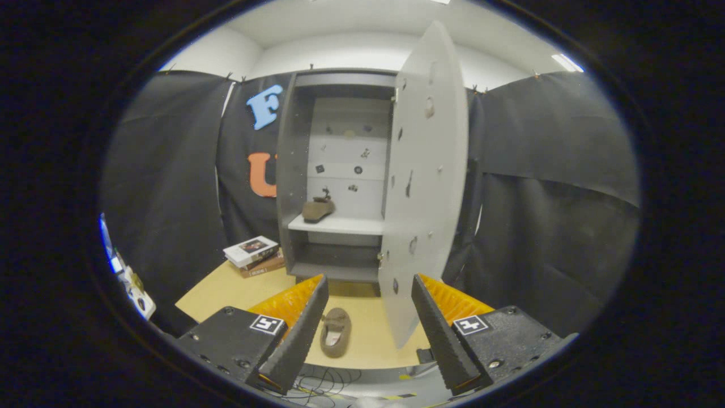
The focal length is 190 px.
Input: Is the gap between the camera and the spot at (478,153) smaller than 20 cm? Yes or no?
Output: No
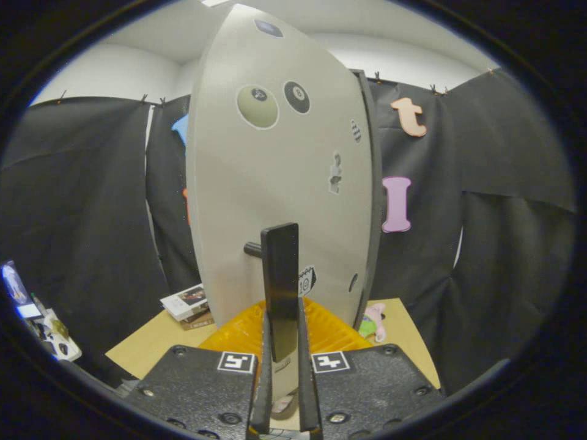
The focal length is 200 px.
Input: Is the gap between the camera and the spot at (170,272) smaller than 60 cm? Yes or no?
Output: No
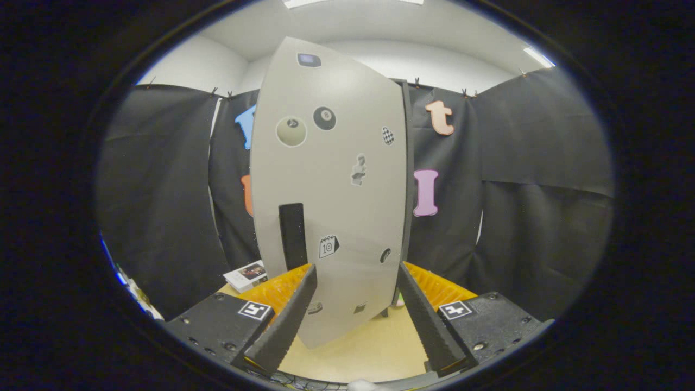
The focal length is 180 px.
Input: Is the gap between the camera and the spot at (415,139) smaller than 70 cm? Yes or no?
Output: No
